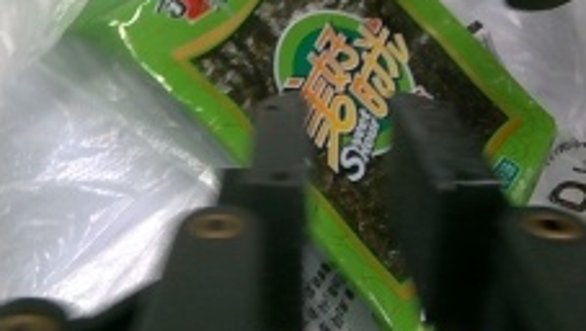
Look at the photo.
Q1. Tell me how far into the scene the surface at x=52, y=140 sits, measured from the camera. Tell me briefly.
A1. Depth: 5.9 in.

Q2. What's the range from the camera to the surface at x=502, y=218? Tell me briefly.
A2. 3.1 in or so.

Q3. From this vantage point, how far off is the surface at x=460, y=107? Tell me briefly.
A3. Roughly 7.6 in.

Q4. Checking: how far is the surface at x=45, y=102 from the surface at x=502, y=218? Tell me briefly.
A4. Just about 4.9 in.

Q5. What's the straight distance from the surface at x=9, y=138 over to the surface at x=445, y=221? Tell me briefly.
A5. Around 4.6 in, point to point.

Q6. Which one is closer to the lens, the surface at x=9, y=138 or the surface at x=445, y=221, in this image? Tell me briefly.
A6. The surface at x=445, y=221 is closest.

Q7. Based on this photo, what's the distance between the surface at x=52, y=140 and the surface at x=460, y=107? Tell me briefly.
A7. I get 5.2 in.

Q8. What's the distance from my viewpoint to the surface at x=233, y=200? Tell me briefly.
A8. Close to 3.3 in.

